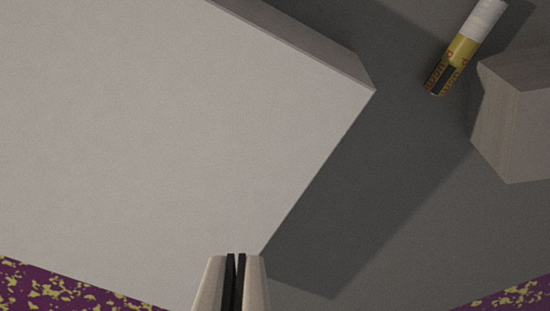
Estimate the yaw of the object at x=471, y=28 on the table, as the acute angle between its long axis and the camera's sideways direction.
67 degrees

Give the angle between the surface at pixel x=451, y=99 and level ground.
0 degrees

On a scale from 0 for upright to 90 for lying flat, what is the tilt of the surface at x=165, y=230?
90 degrees

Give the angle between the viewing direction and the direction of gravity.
31 degrees

